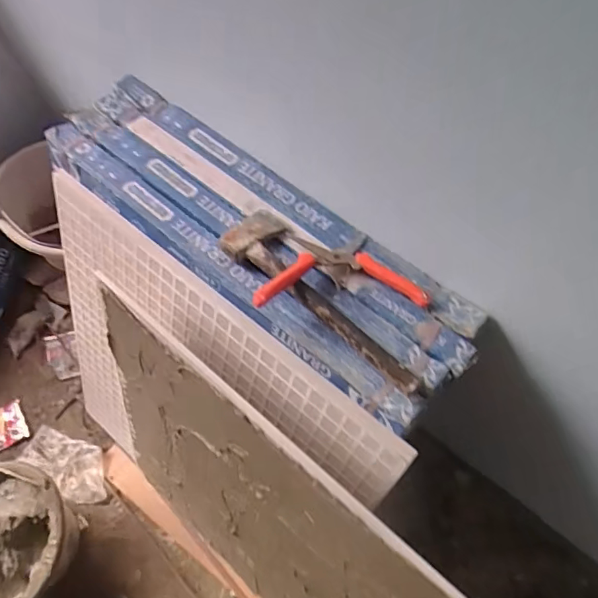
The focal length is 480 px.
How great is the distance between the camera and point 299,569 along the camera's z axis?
64.0cm

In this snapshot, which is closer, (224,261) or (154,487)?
(224,261)

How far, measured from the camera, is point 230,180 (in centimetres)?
60.9

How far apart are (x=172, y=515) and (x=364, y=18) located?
0.931 m

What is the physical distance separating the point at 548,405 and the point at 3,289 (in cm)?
111.6

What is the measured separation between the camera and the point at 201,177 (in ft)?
2.030

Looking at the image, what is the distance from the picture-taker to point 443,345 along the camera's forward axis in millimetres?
514

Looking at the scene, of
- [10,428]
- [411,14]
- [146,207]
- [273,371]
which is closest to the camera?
[411,14]

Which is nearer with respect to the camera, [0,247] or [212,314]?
[212,314]

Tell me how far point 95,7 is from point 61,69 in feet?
0.903

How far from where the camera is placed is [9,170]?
3.460ft

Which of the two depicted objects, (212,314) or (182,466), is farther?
(182,466)

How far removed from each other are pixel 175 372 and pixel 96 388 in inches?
19.16

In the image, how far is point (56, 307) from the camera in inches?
45.16

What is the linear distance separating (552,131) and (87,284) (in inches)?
26.66

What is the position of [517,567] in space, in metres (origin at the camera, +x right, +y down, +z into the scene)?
(0.405, 0.496, 0.876)

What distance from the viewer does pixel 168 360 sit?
0.555 metres

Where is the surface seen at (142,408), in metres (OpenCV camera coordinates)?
(-0.234, 0.163, 0.729)

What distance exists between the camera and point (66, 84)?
89.8cm

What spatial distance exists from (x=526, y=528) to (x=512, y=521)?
2.7cm

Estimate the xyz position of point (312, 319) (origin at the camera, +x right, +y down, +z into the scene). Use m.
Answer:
(0.015, 0.023, 0.541)

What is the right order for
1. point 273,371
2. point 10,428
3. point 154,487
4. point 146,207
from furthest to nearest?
point 10,428 → point 154,487 → point 146,207 → point 273,371

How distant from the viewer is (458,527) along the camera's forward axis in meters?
0.912
